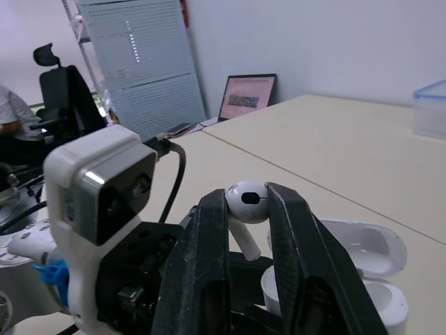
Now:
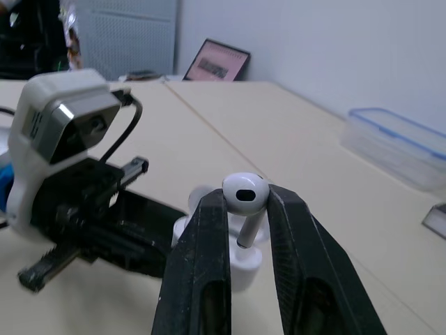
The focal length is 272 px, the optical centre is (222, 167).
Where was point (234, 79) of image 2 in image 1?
[268, 105]
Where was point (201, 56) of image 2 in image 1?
[228, 94]
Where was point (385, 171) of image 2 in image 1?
out of view
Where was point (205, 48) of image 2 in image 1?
[230, 85]
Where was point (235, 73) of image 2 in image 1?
[266, 98]
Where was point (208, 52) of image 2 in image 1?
[234, 88]
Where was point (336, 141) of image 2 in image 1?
[406, 131]
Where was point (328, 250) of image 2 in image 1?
on the gripper
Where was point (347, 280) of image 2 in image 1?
on the gripper
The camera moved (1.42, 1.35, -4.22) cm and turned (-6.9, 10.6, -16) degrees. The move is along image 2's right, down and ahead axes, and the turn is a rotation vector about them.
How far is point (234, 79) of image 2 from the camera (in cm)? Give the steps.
In image 1: (268, 105)
Lens distortion: small
With the camera's turn undone = (268, 105) rotated by (6.9, -10.6, 16) degrees = (239, 80)
Shift in x = 239 - 234 = 5 px, too small to triangulate
Depth ~ 106.6 cm
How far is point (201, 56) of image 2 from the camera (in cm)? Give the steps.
In image 1: (228, 94)
Lens distortion: small
With the camera's turn undone = (228, 94) rotated by (6.9, -10.6, 16) degrees = (203, 55)
Shift in x = 203 - 201 = 2 px, too small to triangulate
Depth ~ 127.7 cm
